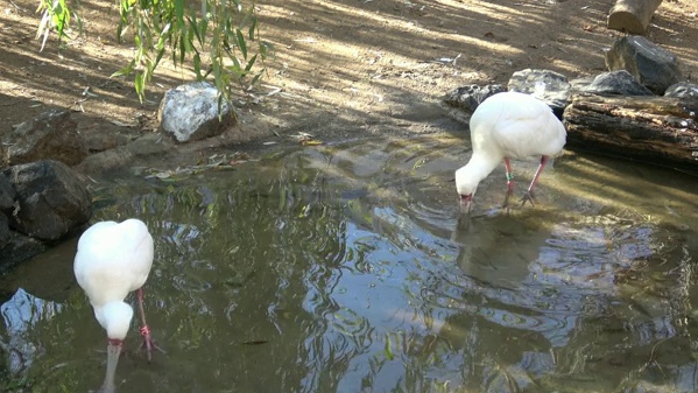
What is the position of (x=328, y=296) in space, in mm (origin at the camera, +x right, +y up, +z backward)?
(-125, -599, -5043)

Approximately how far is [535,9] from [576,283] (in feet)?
20.0

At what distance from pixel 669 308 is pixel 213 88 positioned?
417 centimetres

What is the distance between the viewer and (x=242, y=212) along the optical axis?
238 inches

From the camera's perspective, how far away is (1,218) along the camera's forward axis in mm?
5341

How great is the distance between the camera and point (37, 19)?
8848 mm

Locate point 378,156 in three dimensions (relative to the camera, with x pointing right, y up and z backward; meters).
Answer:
(0.24, 0.33, -6.98)

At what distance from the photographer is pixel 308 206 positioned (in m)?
6.14

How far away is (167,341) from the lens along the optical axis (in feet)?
15.2

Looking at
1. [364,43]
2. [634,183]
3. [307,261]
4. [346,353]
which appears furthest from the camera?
[364,43]

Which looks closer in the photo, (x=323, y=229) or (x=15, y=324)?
(x=15, y=324)

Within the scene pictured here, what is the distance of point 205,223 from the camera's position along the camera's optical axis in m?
5.88

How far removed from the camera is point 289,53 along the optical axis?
29.0 ft

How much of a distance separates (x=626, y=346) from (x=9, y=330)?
3393 millimetres

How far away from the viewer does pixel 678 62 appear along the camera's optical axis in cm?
919

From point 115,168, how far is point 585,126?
3.80m

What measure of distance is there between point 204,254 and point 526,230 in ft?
7.30

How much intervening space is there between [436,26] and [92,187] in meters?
4.88

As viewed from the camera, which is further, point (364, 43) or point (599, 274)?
point (364, 43)

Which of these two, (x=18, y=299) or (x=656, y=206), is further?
(x=656, y=206)

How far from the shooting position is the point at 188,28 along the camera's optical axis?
459cm

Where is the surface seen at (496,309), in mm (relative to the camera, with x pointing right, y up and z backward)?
(865, -661, -4940)

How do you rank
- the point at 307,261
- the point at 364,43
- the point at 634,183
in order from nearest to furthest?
the point at 307,261
the point at 634,183
the point at 364,43
